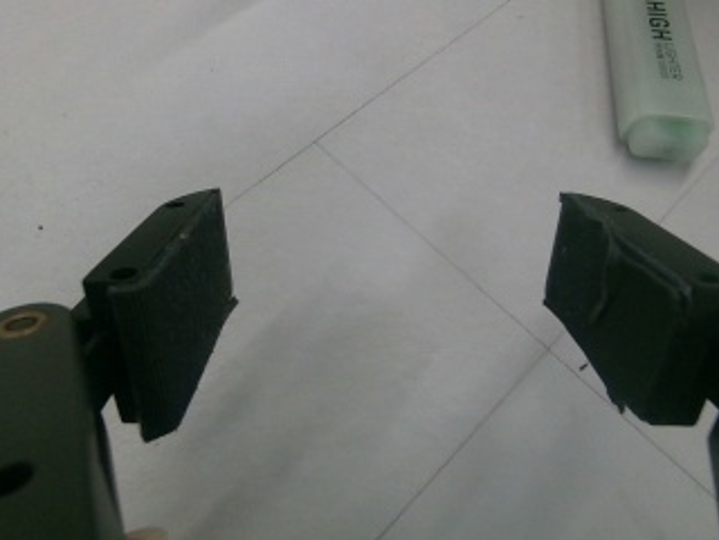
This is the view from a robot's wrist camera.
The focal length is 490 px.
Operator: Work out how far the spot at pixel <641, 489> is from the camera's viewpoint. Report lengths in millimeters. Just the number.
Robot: 116
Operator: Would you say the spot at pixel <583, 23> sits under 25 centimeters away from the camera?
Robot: yep
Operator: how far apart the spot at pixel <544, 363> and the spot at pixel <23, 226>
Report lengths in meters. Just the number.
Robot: 0.153
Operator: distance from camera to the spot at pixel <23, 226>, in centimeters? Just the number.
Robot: 14.3
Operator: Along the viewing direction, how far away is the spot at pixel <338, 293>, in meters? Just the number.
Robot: 0.135
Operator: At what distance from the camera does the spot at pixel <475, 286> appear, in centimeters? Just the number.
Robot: 13.6
